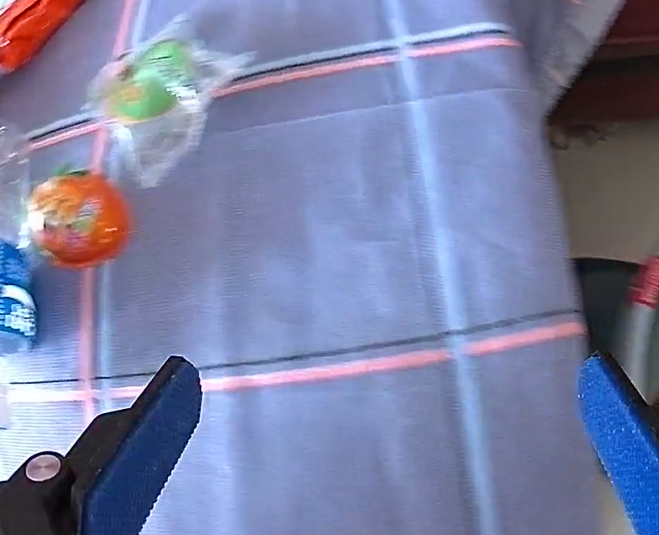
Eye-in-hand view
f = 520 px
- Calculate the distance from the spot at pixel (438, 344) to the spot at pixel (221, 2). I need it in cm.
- 24.0cm.
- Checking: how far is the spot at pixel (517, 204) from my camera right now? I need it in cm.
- 21.4cm.
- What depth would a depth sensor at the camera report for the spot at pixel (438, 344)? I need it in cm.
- 20.5cm.
